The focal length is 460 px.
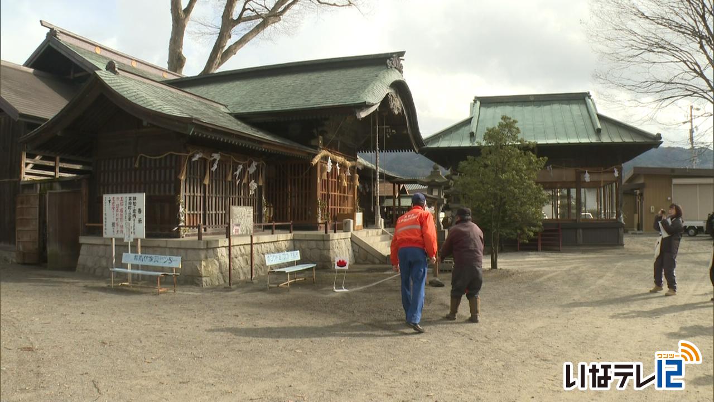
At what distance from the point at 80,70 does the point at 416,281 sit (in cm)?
1810

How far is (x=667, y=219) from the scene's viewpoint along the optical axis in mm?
9039

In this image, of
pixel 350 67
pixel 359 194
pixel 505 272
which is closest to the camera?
pixel 505 272

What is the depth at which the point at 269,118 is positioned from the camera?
14.1 meters

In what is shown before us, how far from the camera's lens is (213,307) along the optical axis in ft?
26.3

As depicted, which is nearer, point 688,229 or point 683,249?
point 683,249

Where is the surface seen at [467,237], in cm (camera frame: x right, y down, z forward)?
(170, 55, 706)

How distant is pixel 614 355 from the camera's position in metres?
5.43

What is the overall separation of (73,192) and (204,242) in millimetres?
5028

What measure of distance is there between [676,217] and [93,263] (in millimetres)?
13088

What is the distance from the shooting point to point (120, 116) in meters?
11.5

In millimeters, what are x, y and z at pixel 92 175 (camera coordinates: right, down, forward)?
(-7021, -675, 12180)

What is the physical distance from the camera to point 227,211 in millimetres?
12273

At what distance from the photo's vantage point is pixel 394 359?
5309mm

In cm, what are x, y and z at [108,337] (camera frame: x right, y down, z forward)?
(-324, 178, 597)

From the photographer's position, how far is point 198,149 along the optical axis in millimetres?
11023

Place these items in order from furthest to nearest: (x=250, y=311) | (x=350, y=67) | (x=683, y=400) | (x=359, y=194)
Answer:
(x=359, y=194)
(x=350, y=67)
(x=250, y=311)
(x=683, y=400)

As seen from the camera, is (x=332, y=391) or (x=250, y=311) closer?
(x=332, y=391)

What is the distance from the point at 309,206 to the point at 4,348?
32.2 ft

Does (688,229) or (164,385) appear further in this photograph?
(688,229)

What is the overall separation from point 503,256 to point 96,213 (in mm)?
13617

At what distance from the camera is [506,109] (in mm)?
24750

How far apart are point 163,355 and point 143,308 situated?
2854 millimetres
